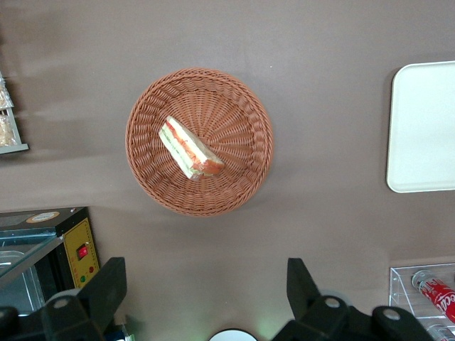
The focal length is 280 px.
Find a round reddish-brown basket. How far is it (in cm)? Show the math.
Pixel: (242, 106)
Edge pixels: (125, 142), (273, 142)
Apparent size = 273 − 125 = 148 px
True size ≈ 29.2 cm
Distance from the camera = focal length × true size ÷ apparent size = 280 × 29.2 ÷ 148 = 55.2 cm
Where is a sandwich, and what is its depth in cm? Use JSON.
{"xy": [190, 149], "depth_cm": 49.5}
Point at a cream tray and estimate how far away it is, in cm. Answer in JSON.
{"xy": [424, 128], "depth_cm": 57.1}
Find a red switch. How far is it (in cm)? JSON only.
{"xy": [83, 251], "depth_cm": 59.8}
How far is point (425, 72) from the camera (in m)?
0.546
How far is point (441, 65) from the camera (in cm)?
54.3
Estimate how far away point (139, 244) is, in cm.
65.7
